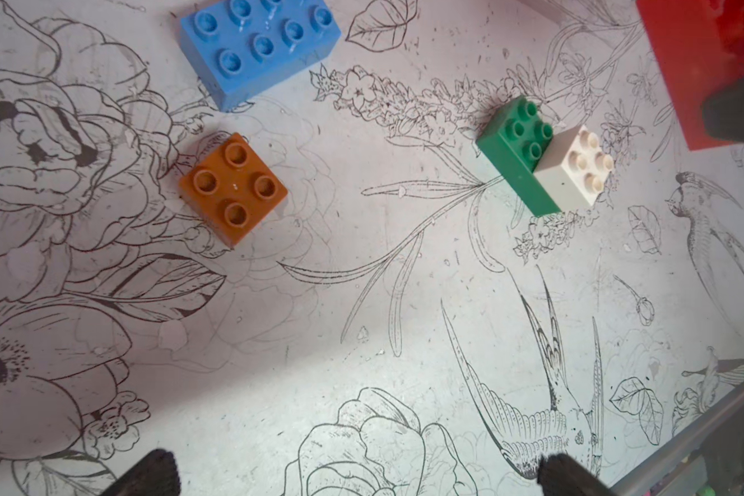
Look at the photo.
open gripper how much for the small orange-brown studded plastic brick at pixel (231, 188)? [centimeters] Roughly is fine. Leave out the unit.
3
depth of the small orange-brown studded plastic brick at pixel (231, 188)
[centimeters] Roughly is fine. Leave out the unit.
15
